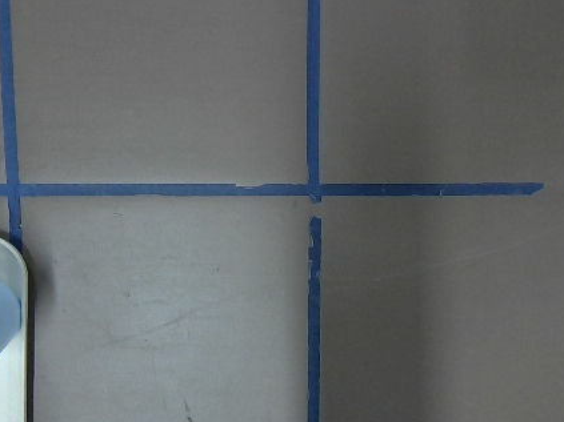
How far back from the lens is the surface at 390,135? Don't use digits. Answer: Fifty centimetres.
Check whether the distance from the camera to the surface at 236,418 is below 30 centimetres. Answer: No.
Work out how far the surface at 304,80 is from the camera's viewpoint. Don't use digits. Answer: Forty-nine centimetres.
Depth of the surface at 168,84 from the viewer? Don't use digits. Answer: Forty-nine centimetres.
how far away is the surface at 288,139 from the camera in this shot
Don't use digits. Answer: Fifty centimetres.
Camera-to-surface at 134,369 range? Don't use digits. Answer: Fifty-one centimetres.
